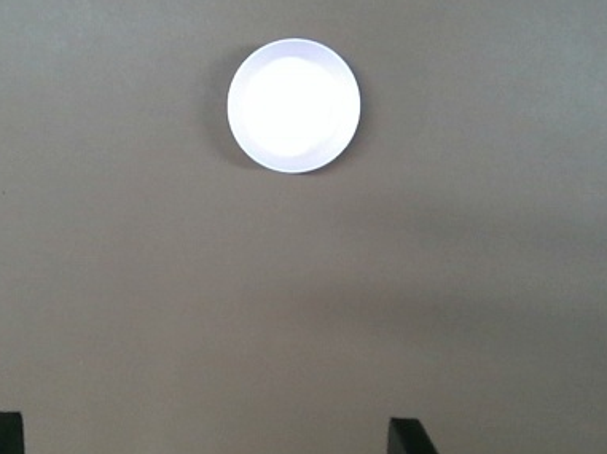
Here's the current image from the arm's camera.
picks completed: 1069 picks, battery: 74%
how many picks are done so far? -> 1069 picks have been completed.
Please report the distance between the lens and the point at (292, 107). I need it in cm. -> about 60.4cm
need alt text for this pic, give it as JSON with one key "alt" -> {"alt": "Top-down view of a round white dish on a plain brownish-grey surface, with dark gripper tips at the bottom edge"}
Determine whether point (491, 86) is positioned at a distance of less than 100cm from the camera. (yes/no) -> yes
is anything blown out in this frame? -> Yes, the inside of the round white item is overexposed to nearly pure white.
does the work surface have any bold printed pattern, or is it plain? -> It's a plain brownish-grey surface with no bold printed pattern.
